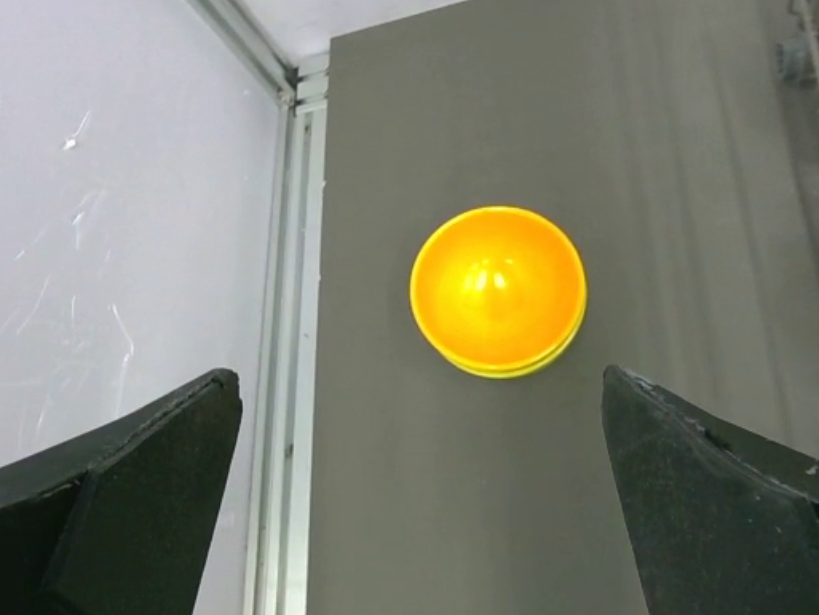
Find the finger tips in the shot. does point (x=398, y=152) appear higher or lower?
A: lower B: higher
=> B: higher
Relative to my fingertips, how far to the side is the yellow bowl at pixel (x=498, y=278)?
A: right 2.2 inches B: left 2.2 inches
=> A: right 2.2 inches
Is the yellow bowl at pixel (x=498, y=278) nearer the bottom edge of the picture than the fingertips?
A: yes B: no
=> B: no
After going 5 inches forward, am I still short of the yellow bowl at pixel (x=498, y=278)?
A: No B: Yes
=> B: Yes
